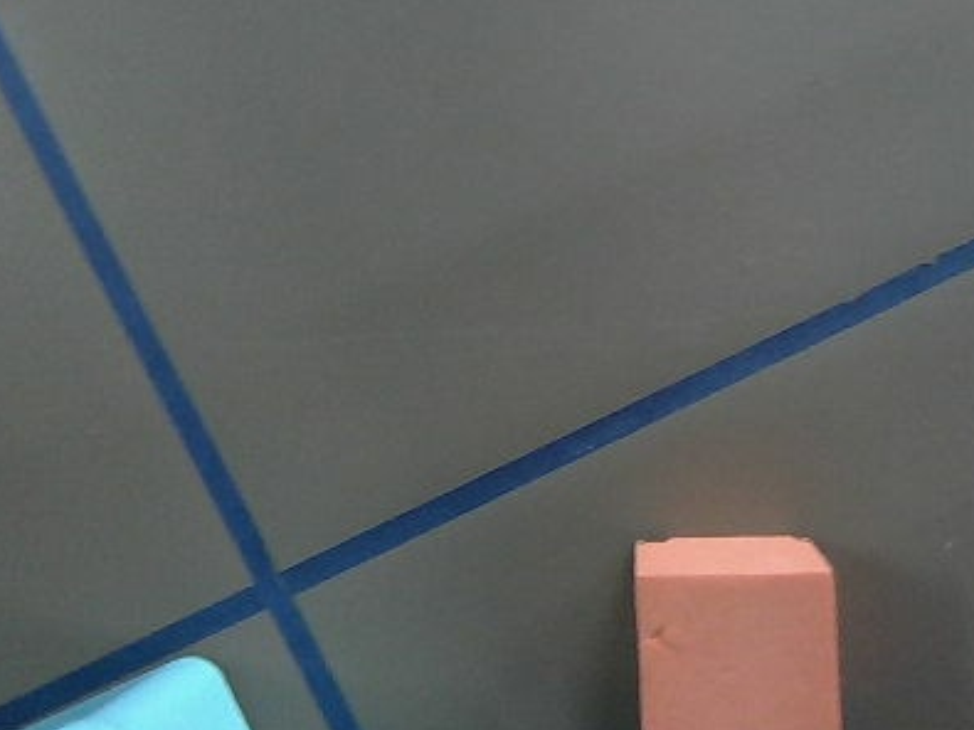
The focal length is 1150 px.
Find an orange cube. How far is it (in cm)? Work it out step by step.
Position in the image: (740, 681)
Endpoints: (640, 653), (837, 644)
Apparent size = √((837 - 640)² + (653 - 644)²) = 197 px
Real size ≈ 6.2 cm
Depth = focal length × real size / apparent size = 1150 × 6.2 / 197 = 36.2 cm
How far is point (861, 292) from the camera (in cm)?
41.8
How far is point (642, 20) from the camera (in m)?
0.415
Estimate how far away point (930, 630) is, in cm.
42.0
